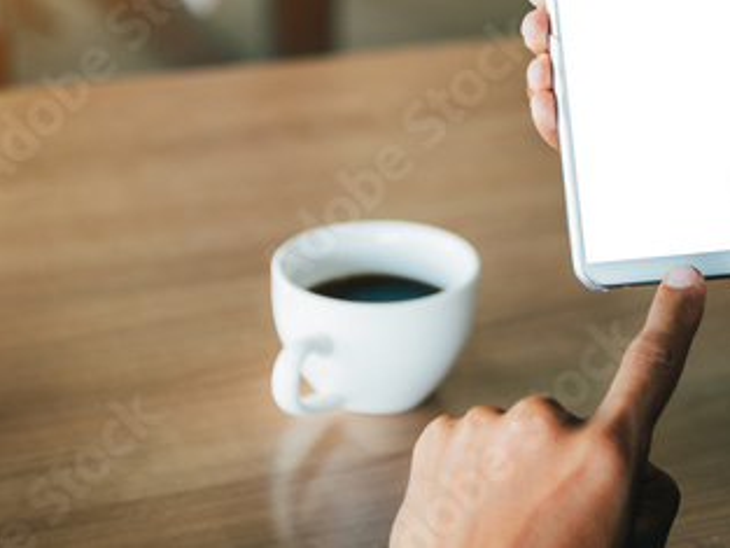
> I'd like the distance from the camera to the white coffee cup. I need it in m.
0.728
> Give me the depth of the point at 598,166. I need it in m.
0.760
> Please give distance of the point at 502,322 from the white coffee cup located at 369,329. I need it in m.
0.105
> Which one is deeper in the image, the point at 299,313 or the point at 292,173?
point at 292,173
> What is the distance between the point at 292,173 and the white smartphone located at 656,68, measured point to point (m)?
0.235
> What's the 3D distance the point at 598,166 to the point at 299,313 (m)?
0.127
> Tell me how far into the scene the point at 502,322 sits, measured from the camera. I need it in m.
0.820
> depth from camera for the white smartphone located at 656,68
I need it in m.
0.771
